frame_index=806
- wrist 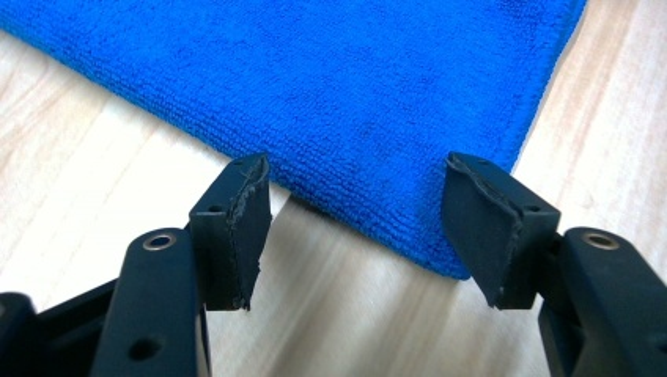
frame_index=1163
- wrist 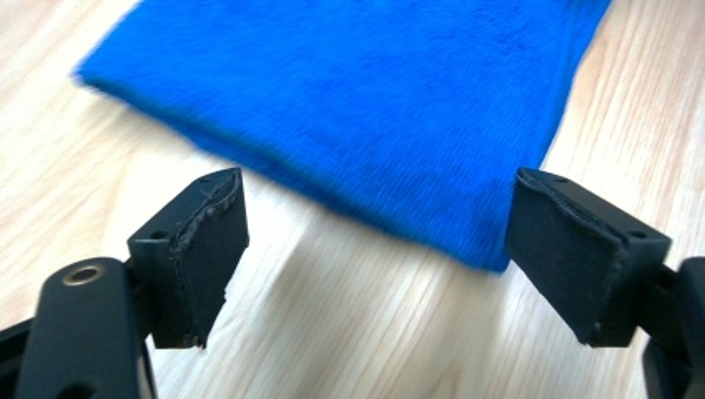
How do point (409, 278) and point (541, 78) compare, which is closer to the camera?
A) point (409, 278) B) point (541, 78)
A)
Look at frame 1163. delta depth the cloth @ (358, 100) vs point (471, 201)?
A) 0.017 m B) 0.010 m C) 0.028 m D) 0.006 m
C)
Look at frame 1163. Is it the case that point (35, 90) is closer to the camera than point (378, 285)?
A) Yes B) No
B)
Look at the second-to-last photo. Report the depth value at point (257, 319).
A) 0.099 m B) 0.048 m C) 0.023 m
A)
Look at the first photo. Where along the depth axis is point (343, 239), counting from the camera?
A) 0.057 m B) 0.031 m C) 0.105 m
C)
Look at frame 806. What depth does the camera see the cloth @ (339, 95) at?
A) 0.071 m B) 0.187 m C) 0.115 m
C)
